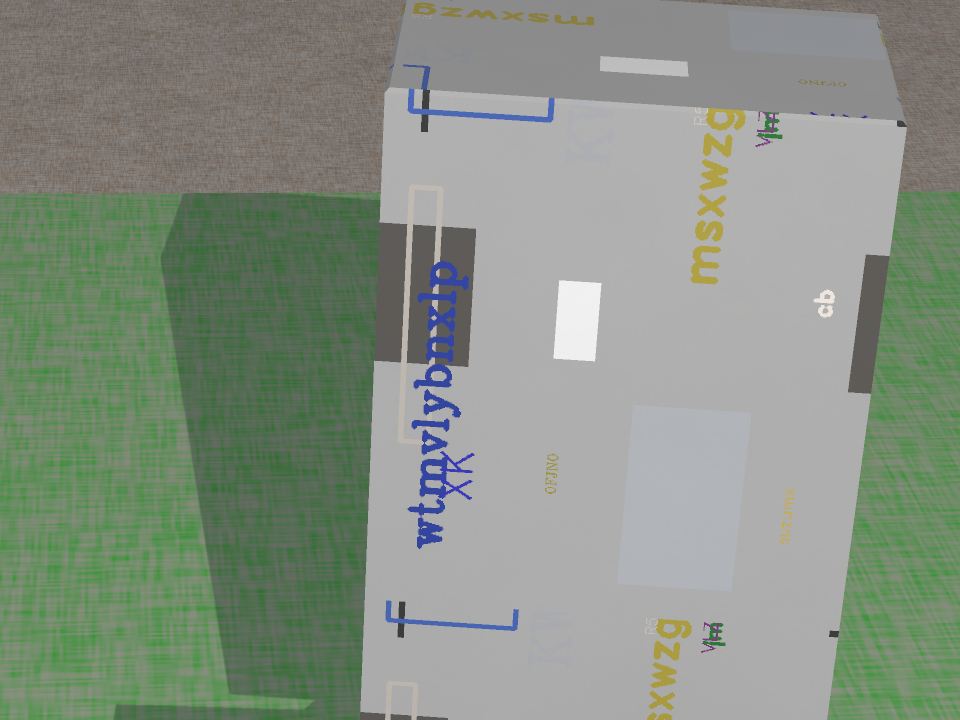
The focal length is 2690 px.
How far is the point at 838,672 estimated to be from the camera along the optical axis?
37.47 inches

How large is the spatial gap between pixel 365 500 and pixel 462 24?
1.682 ft

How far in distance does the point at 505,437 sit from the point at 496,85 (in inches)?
2.92

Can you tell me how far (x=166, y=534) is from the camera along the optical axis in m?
1.011

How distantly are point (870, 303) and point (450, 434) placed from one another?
8.9cm

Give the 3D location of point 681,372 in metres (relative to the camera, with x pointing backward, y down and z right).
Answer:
(-0.537, 0.002, 0.040)

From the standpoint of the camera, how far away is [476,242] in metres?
0.526

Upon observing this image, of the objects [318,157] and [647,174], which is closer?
[647,174]

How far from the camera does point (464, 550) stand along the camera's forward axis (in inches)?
21.95

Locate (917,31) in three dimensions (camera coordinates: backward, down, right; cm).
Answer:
(-404.2, -49.5, 65.9)

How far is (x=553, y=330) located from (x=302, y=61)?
3297 mm

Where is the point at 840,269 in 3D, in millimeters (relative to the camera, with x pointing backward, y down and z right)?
(-525, -18, 70)

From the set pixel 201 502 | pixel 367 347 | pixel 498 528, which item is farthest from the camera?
pixel 367 347

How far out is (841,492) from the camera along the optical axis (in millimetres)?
547

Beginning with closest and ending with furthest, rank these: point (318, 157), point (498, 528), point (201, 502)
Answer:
point (498, 528) < point (201, 502) < point (318, 157)

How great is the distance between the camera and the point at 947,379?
1161 millimetres

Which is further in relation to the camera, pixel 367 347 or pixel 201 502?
pixel 367 347

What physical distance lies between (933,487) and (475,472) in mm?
558

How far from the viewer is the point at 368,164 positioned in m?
3.476

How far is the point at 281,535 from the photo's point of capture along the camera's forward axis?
1015mm

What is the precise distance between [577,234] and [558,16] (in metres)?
0.055

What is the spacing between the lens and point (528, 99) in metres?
0.512

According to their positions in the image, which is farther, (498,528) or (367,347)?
(367,347)
